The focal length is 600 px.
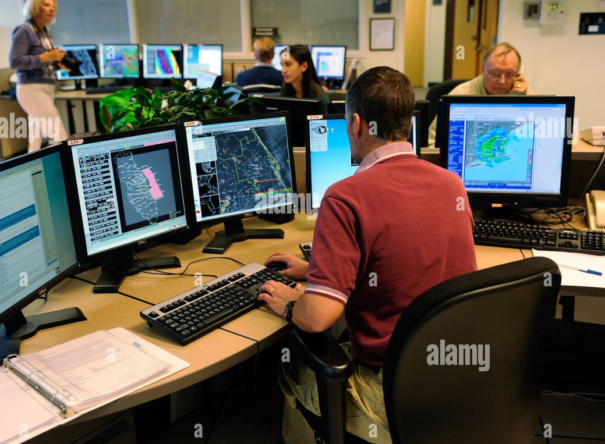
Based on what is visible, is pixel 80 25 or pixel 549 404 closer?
pixel 549 404

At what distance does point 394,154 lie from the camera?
4.95 feet

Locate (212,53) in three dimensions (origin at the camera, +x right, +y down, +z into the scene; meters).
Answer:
(-0.99, -1.83, 6.53)

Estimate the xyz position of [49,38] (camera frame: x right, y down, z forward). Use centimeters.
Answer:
(-228, -166, 536)

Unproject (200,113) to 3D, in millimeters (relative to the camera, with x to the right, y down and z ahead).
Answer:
(-415, -440, 2417)

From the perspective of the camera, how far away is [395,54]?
6.69 metres

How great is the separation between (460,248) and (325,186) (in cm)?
90

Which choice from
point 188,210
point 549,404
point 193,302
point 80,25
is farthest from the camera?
point 80,25

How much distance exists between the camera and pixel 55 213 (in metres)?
1.62

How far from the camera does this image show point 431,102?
4.05 meters

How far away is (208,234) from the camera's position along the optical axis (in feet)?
7.60

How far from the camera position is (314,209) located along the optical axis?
2.36 metres

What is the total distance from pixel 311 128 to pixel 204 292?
0.83 m

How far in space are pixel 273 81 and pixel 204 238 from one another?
10.2 ft

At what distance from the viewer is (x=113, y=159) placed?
5.82 ft

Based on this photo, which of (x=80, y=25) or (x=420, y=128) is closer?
(x=420, y=128)

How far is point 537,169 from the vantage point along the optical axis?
231 centimetres

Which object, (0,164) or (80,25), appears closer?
(0,164)

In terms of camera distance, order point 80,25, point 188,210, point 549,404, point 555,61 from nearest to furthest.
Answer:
1. point 188,210
2. point 549,404
3. point 555,61
4. point 80,25

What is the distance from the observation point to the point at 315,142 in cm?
227

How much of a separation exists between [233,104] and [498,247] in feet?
4.08

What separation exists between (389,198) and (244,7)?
19.8 feet

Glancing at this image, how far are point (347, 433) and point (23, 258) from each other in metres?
0.94
